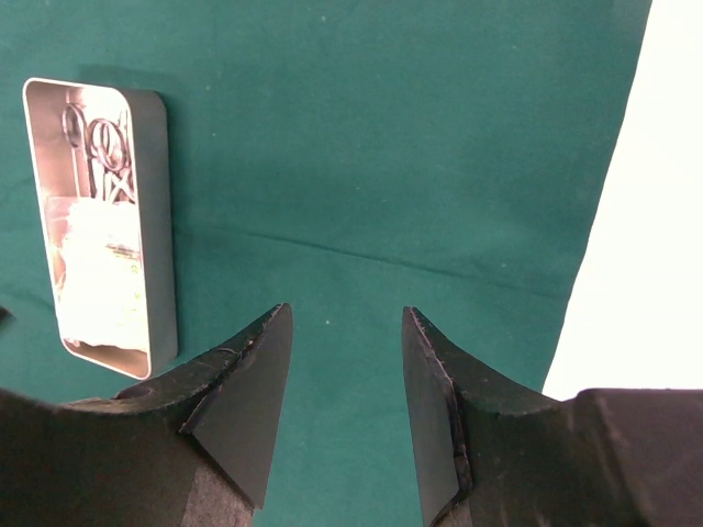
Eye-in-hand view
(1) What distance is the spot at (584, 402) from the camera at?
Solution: 34 mm.
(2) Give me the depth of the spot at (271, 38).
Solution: 233 mm.
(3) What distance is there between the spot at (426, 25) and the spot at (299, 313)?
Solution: 179 mm.
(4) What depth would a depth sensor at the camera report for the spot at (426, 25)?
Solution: 205 mm.
